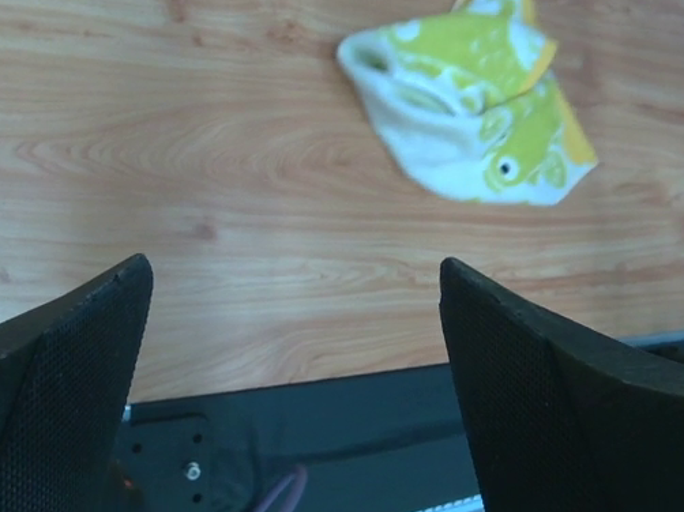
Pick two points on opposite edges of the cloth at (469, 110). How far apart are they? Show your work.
Physical size: about 18.0 cm
Edges: (433, 16), (505, 201)
Size in pixels = sqrt((505 - 433)^2 + (201 - 16)^2) = 199 px
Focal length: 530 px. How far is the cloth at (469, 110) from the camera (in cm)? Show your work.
Distance from the camera = focal length * physical size / size in pixels = 530 * 18.0 / 199 = 47.9 cm
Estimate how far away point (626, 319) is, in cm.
57.0
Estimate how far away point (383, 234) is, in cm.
44.7
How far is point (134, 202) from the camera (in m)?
0.365
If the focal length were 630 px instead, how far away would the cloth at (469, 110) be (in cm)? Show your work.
Distance from the camera = focal length * physical size / size in pixels = 630 * 18.0 / 199 = 57.0 cm
